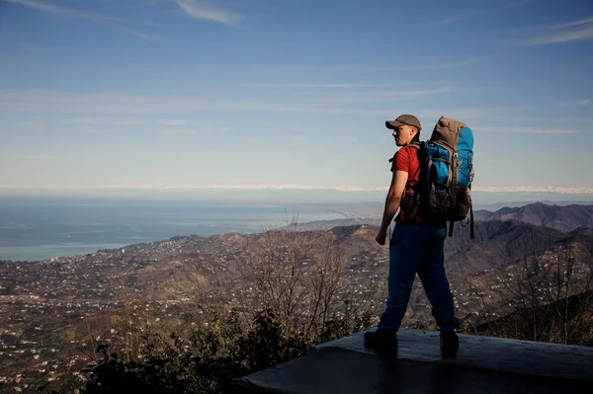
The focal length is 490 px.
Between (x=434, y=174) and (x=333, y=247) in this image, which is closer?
(x=434, y=174)

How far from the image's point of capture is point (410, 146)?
359 centimetres

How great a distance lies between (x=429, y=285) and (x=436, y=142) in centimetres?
108

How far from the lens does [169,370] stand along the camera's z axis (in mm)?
4871

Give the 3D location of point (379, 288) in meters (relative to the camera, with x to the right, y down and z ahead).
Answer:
(1.56, 1.74, 9.32)

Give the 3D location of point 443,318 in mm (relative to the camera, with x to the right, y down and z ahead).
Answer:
(1095, 907, 3682)

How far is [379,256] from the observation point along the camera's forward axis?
3688 cm

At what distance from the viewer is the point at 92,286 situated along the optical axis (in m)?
50.2

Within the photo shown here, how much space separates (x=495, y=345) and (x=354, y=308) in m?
4.42

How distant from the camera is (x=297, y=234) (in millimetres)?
9914

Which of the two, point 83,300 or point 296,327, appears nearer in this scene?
point 296,327

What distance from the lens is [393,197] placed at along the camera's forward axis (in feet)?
11.5

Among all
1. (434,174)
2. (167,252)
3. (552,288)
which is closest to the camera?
(434,174)

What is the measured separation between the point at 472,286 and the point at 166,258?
5543 centimetres

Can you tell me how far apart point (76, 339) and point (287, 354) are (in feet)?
55.6

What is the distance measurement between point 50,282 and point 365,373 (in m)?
58.7

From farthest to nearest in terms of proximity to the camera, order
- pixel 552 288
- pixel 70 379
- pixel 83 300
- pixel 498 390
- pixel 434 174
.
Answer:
pixel 83 300 → pixel 552 288 → pixel 70 379 → pixel 434 174 → pixel 498 390

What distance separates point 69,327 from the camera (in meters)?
24.9

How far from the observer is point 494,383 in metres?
2.73

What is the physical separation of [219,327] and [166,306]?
703 centimetres

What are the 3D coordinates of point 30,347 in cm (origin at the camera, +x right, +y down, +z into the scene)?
(-1200, 677, 2223)

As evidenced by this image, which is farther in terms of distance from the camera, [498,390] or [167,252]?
[167,252]

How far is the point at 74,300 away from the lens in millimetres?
42969
